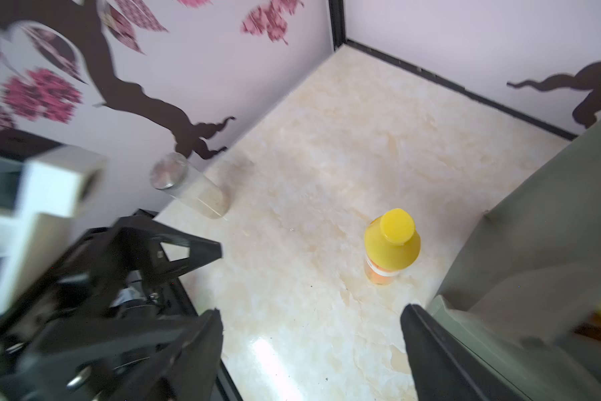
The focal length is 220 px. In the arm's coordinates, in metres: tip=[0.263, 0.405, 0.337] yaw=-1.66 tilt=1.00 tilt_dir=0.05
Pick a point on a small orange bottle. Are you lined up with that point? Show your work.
Small orange bottle: at (392, 240)
Spot straight below the gripper: (353, 330)
Error right in the image ≈ 0.049 m
Error up in the image ≈ 0.059 m
Image right, in the arm's axes = (cos(yaw), sin(yaw)) = (cos(-1.66), sin(-1.66)) = (-0.089, -0.996)
Image up, in the arm's axes = (-sin(yaw), cos(yaw)) = (0.996, -0.089)
Move = error right · image right + error up · image up = 0.049 · (-0.089, -0.996) + 0.059 · (0.996, -0.089) = (0.054, -0.054) m
Target = tip + move = (0.263, 0.405) + (0.054, -0.054) = (0.317, 0.351) m
Length of the move = √(0.054² + (-0.054)²) = 0.076 m
Lined up (within 0.02 m)? 0.076 ≥ 0.02, so no
